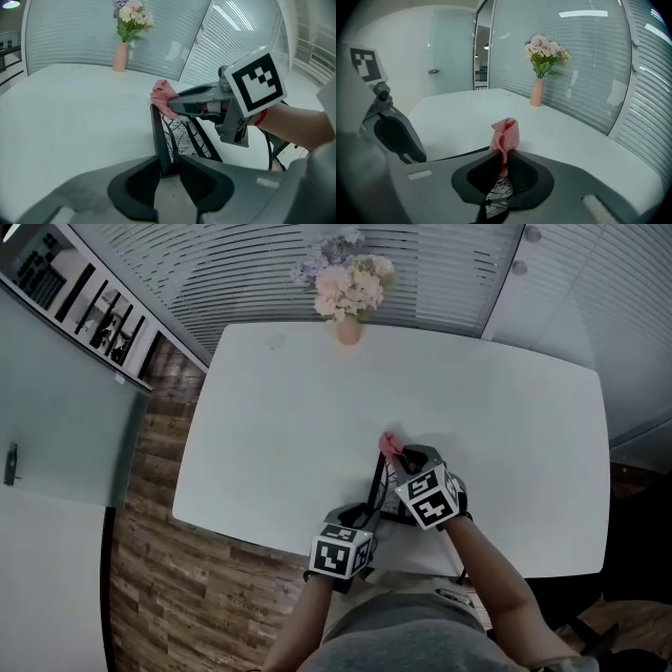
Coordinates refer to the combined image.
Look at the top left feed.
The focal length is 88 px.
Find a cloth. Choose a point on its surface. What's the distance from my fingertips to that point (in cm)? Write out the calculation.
Where the fingertips would meet: pixel (173, 149), depth ≈ 11.0 cm
Cloth: pixel (162, 96), depth ≈ 18.6 cm
Forward = object depth - fingertip depth = 18.6 - 11.0 = 7.6 cm
Right of the fingertips ≈ -1.9 cm
Down from the fingertips ≈ -8.0 cm
Distance = √(forward² + right² + down²) = √(7.6² + (-1.9)² + (-8.0)²) = 11.2 cm
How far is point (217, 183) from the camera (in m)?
0.04
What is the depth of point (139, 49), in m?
0.39
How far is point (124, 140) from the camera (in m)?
0.12
